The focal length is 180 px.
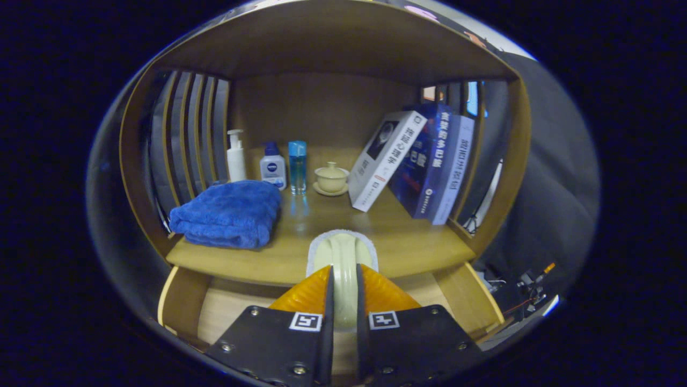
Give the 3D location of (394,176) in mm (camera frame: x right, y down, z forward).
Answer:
(122, -73, 451)

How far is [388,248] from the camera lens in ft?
0.865

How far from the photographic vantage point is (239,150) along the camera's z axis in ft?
1.120

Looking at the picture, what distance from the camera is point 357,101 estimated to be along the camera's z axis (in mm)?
397

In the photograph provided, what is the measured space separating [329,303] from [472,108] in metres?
0.385

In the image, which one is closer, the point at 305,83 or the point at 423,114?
the point at 423,114

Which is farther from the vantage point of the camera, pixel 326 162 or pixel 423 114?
pixel 326 162

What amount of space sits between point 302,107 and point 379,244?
40.9 cm

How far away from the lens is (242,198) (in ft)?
0.851

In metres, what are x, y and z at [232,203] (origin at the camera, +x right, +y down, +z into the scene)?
(-0.185, 0.005, 0.238)

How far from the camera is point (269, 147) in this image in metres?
0.364

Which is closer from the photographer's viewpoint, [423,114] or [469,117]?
[469,117]

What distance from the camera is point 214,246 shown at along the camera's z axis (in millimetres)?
211

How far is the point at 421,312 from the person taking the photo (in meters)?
0.062

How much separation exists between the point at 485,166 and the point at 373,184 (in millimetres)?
704

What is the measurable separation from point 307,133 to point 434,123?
310 millimetres

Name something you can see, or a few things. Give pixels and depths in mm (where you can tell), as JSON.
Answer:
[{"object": "towel", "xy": [231, 213], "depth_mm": 211}, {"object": "pale brush", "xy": [342, 253]}, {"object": "countertop", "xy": [408, 242], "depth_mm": 278}, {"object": "open drawer", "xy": [225, 306], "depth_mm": 213}]

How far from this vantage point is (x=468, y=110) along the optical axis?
23.3cm
